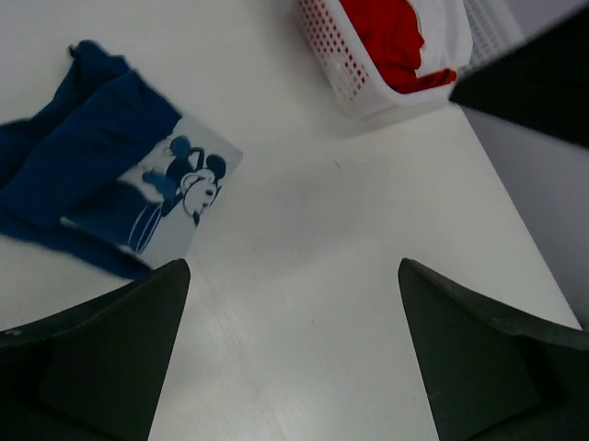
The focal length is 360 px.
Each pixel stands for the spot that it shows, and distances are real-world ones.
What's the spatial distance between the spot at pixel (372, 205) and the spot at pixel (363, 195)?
0.018 m
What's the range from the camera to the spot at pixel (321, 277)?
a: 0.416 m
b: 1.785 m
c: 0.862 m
a
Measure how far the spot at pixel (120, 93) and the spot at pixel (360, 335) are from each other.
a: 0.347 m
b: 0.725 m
a
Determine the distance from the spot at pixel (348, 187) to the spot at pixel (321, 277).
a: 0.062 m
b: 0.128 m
b
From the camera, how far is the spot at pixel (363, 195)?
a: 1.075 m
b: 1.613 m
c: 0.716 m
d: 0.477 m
d
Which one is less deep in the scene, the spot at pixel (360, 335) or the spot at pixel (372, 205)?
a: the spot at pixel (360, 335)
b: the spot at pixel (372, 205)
a
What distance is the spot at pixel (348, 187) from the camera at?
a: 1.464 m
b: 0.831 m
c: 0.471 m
c
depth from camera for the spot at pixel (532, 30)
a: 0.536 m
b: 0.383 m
a
